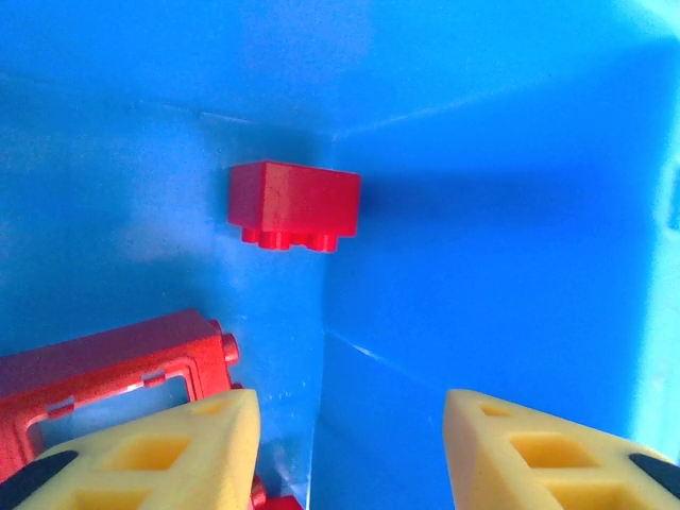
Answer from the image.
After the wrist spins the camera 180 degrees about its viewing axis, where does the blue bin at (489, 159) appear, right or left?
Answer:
left
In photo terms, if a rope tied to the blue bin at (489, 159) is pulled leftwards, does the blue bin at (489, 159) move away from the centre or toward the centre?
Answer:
toward the centre
